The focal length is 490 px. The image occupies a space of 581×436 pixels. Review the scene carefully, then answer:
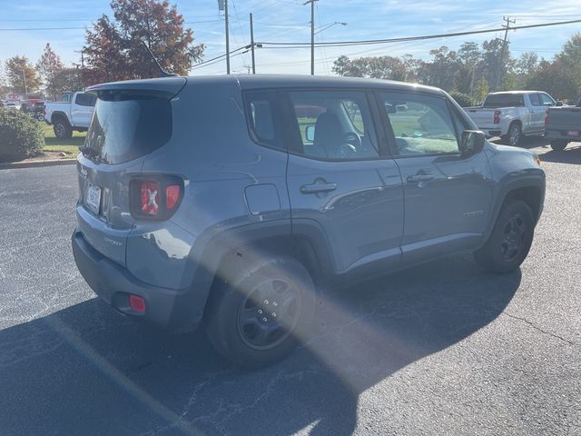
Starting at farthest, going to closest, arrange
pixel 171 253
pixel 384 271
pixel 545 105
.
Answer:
pixel 545 105
pixel 384 271
pixel 171 253

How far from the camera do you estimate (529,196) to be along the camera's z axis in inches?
197

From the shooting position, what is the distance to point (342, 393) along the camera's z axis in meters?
3.03

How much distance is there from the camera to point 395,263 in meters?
3.92

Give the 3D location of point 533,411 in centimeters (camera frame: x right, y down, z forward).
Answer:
(140, 112, 284)

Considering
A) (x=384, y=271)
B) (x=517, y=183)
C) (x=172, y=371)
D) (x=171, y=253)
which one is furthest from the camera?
(x=517, y=183)

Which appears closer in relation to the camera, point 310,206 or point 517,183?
point 310,206

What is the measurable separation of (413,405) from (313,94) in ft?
7.00

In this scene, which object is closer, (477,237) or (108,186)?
(108,186)

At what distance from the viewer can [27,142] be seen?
12.8 meters

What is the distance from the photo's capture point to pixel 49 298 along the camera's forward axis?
4.35 m

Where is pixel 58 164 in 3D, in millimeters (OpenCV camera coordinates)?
(-6068, -1389, 12852)

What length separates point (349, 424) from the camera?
2.75 m

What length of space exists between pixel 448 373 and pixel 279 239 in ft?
4.64

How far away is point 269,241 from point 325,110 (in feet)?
3.53

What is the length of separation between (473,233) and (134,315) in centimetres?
304

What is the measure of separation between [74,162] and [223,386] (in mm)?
11490

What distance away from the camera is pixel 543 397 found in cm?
296

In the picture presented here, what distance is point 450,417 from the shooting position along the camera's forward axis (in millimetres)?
2795

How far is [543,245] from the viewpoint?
584cm

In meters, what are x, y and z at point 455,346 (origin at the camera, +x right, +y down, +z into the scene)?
(1.20, 0.93, 3.56)

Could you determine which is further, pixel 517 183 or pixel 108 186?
pixel 517 183

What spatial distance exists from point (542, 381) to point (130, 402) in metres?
2.56
